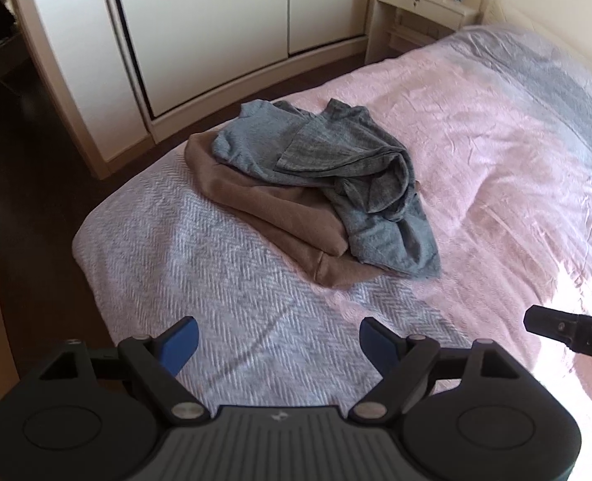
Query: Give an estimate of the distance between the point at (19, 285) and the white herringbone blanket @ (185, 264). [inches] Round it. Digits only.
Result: 48
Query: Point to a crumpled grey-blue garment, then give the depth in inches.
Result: (338, 176), 17 inches
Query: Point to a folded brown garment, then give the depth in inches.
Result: (280, 213), 17 inches
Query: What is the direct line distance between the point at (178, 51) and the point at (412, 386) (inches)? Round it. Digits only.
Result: 58
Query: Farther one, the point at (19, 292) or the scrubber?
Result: not found
